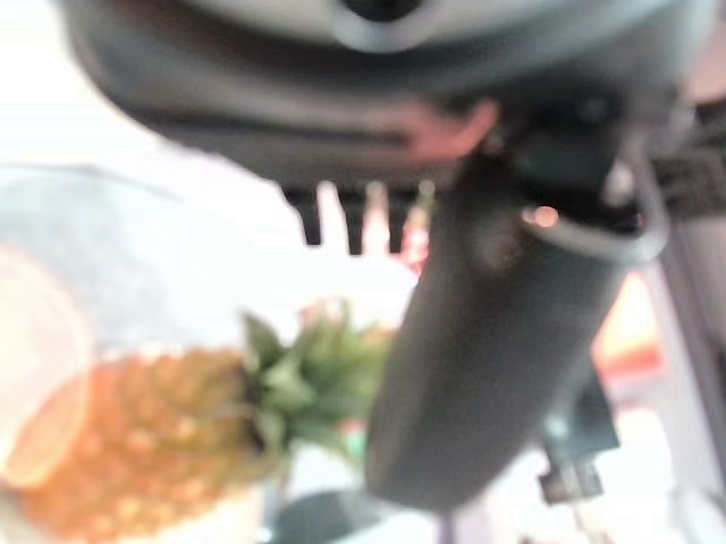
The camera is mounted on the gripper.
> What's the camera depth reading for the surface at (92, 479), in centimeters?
About 14.0cm from the camera.
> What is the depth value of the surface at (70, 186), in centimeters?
Approximately 24.1cm.
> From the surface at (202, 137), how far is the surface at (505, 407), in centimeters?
It's about 7.7cm.
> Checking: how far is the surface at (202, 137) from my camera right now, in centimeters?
I'd estimate 6.4cm.
